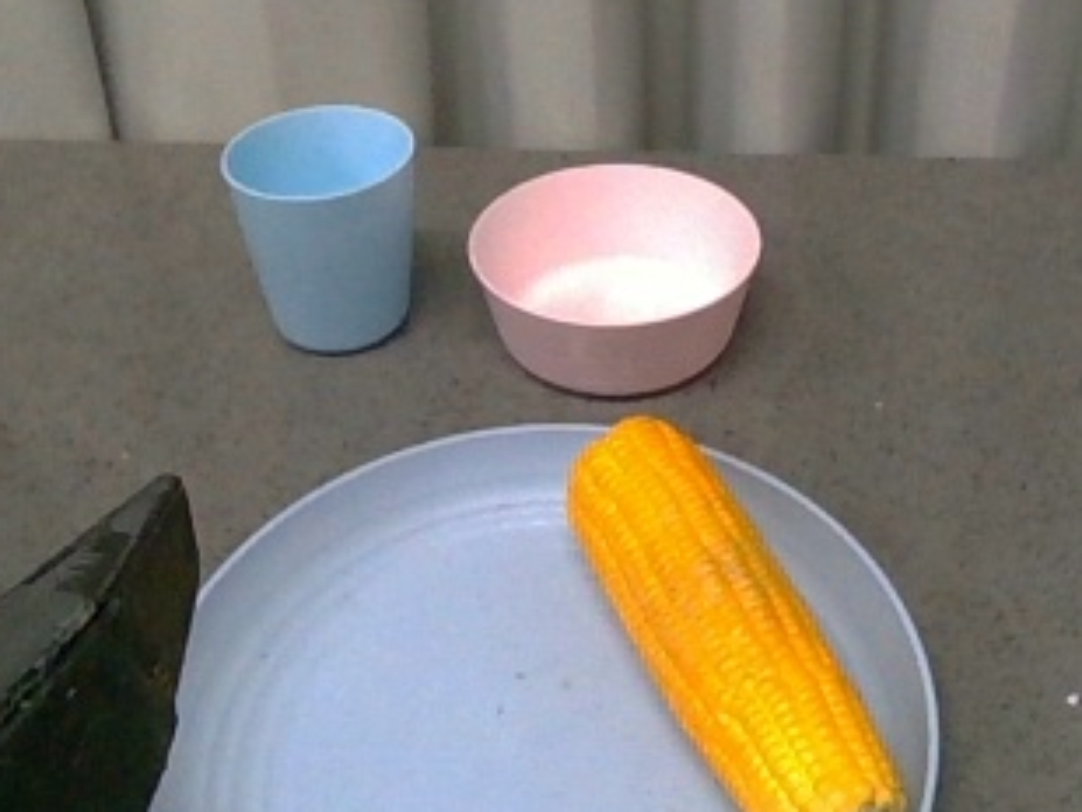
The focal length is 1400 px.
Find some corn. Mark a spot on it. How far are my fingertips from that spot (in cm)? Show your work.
Where the fingertips would meet: pixel (735, 512), depth ≈ 10.0 cm
Corn: pixel (744, 663), depth ≈ 38.1 cm
Forward = object depth - fingertip depth = 38.1 - 10.0 = 28.1 cm
Right of the fingertips ≈ 2.5 cm
Down from the fingertips ≈ 10.5 cm
Straight-line distance = √(forward² + right² + down²) = √(28.1² + 2.5² + 10.5²) = 30.1 cm
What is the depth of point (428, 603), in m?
0.45
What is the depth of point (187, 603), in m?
0.10
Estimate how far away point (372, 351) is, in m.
0.59
